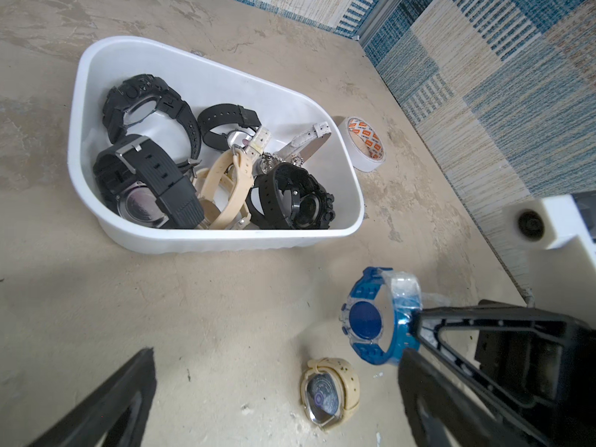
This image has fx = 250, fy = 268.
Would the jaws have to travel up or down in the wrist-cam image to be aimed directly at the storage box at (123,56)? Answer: up
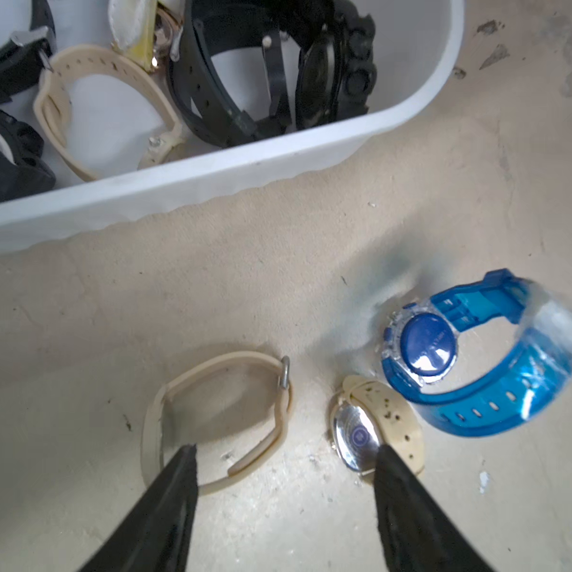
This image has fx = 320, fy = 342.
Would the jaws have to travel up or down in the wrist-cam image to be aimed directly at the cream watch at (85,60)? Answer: up
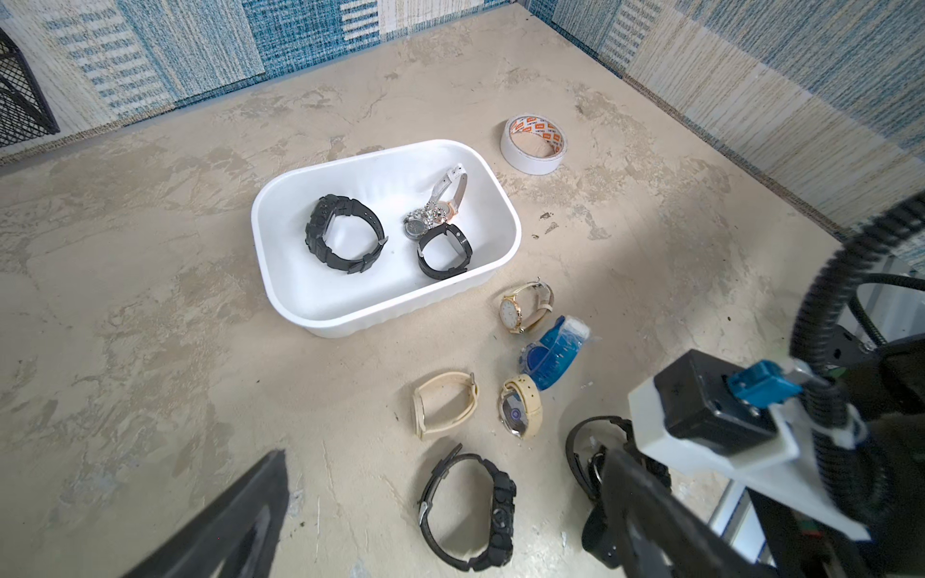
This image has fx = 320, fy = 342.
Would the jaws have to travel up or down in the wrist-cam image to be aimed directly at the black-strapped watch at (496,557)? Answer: down
